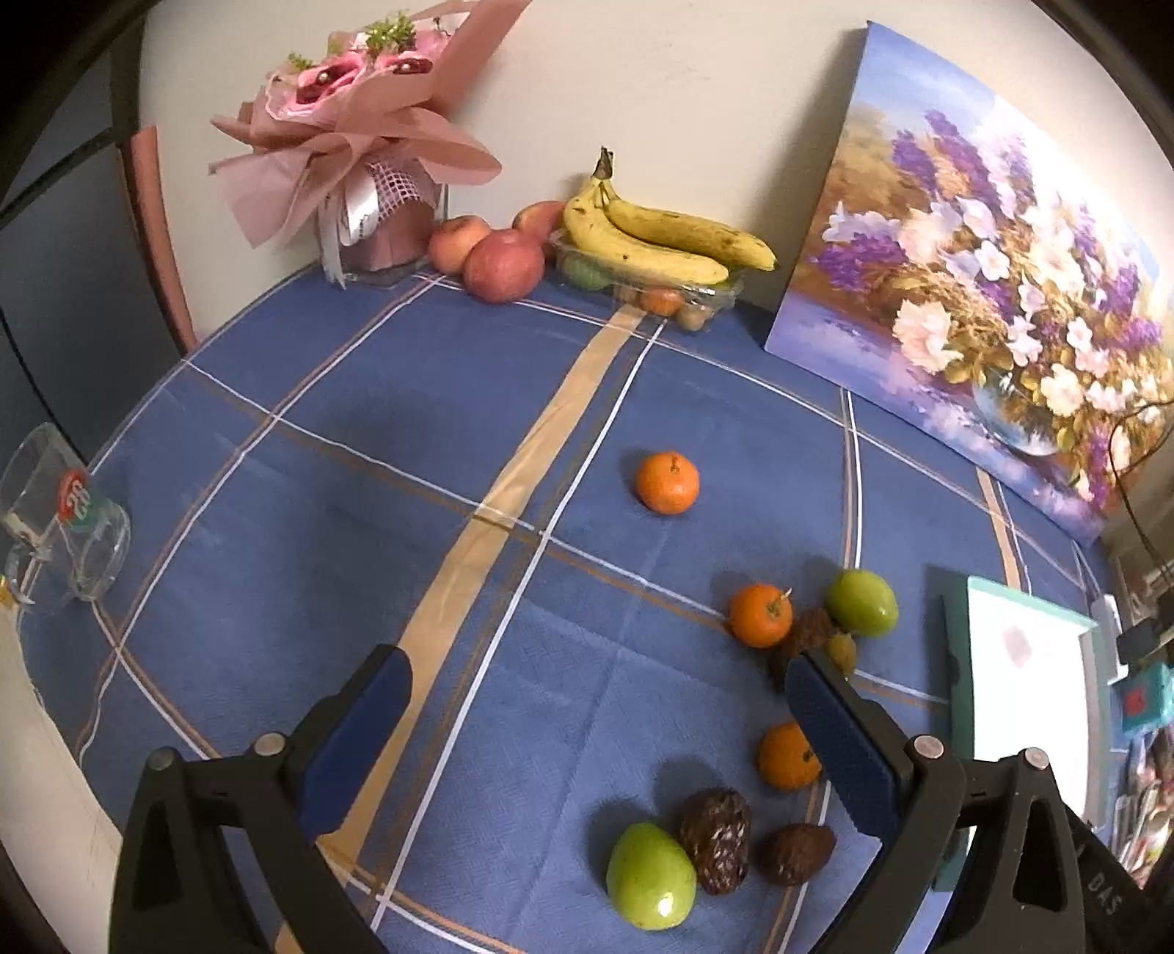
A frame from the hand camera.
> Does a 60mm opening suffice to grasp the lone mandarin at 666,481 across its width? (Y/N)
Y.
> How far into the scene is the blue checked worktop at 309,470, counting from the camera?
261mm.
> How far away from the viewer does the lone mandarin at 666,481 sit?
262mm.
